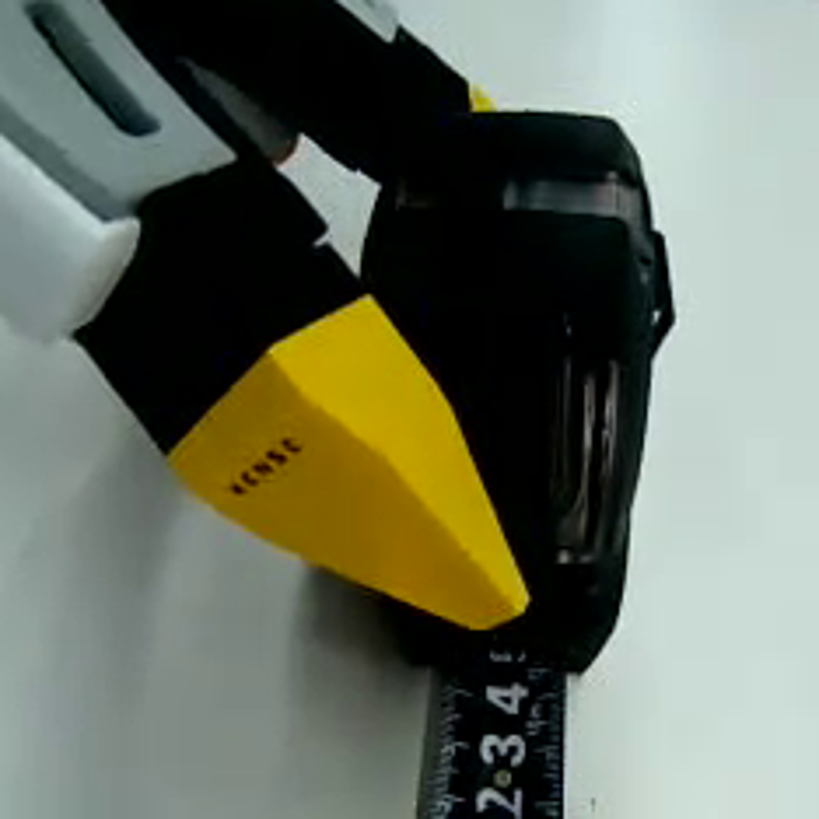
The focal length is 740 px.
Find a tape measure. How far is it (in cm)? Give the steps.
Position in the image: (491, 796)
Edge pixels: (421, 783), (561, 787)
Span in pixels = sqrt((561 - 421)**2 + (787 - 783)**2) = 140 px
Real span ~ 2.3 cm
Depth = focal length * real span / span in pixels = 740 * 2.3 / 140 = 12.2 cm
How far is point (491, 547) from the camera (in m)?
0.098
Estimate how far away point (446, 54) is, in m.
0.310
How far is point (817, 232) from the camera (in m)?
0.218
